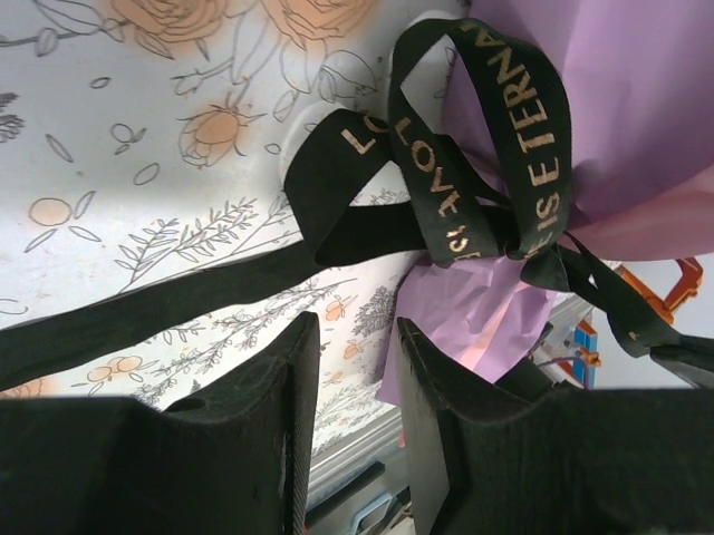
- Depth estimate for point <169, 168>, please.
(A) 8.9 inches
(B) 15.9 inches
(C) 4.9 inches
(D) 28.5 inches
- (C)
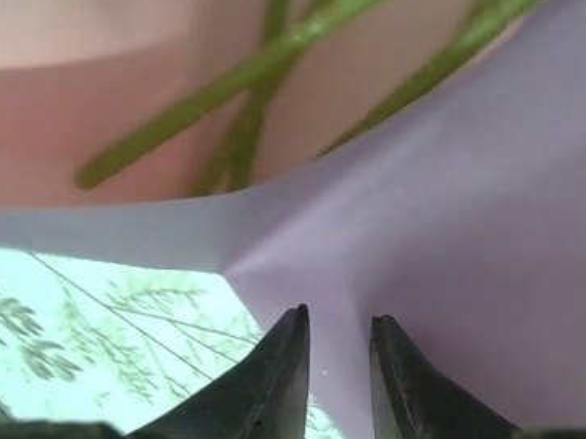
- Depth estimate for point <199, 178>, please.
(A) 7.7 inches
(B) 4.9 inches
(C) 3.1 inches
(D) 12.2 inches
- (A)
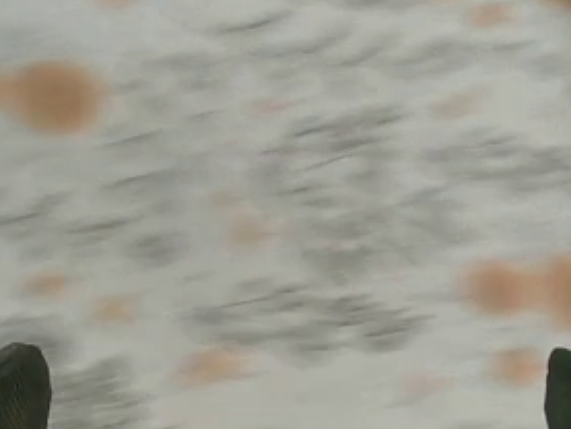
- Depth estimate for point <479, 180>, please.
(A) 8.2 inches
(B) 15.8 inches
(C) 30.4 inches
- (B)
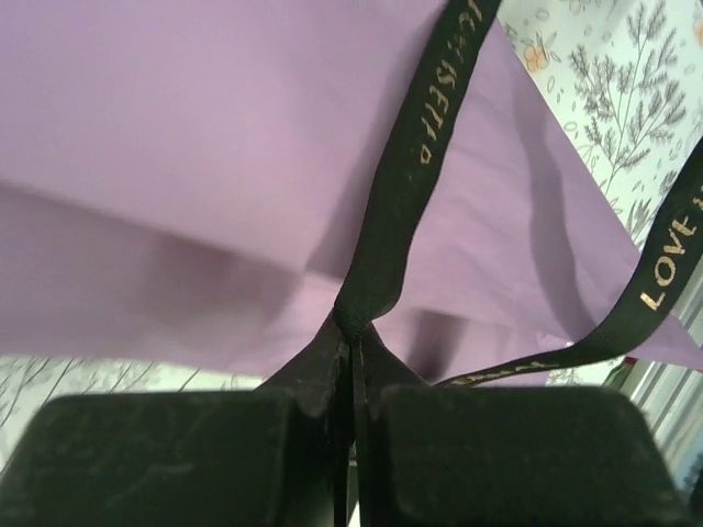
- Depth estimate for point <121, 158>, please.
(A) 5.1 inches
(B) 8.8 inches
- (A)
